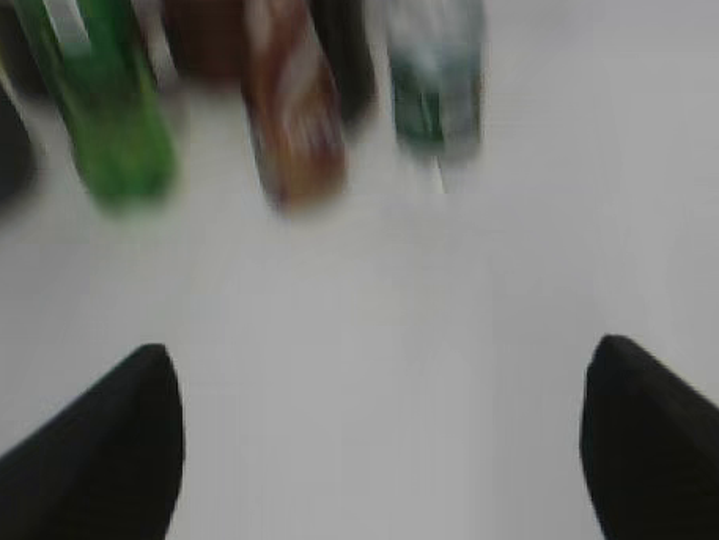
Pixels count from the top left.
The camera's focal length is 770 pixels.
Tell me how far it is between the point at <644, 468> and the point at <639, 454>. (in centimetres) 0.2
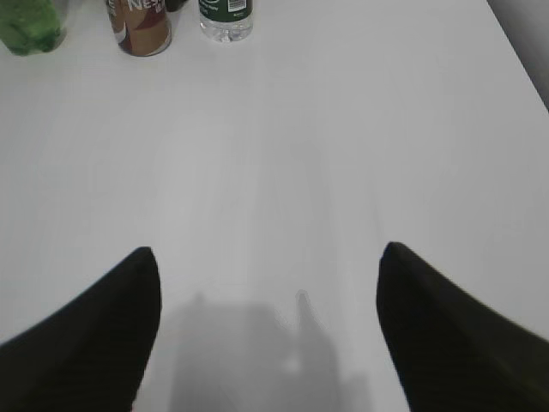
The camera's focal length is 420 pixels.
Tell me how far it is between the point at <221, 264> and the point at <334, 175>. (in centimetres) 11.4
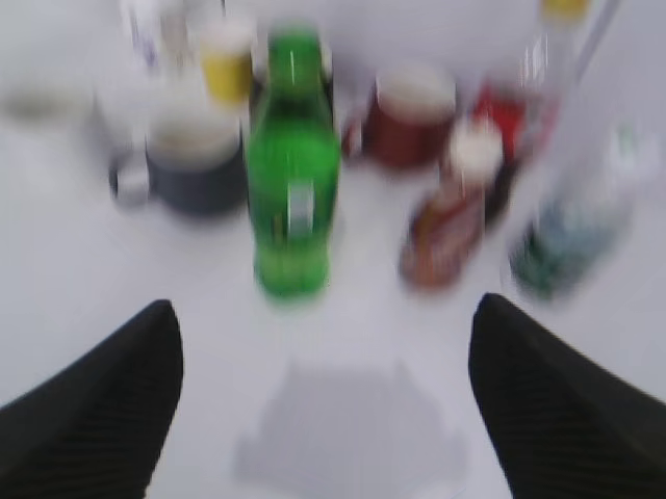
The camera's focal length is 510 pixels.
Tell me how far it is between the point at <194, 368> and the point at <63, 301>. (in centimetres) 11.6
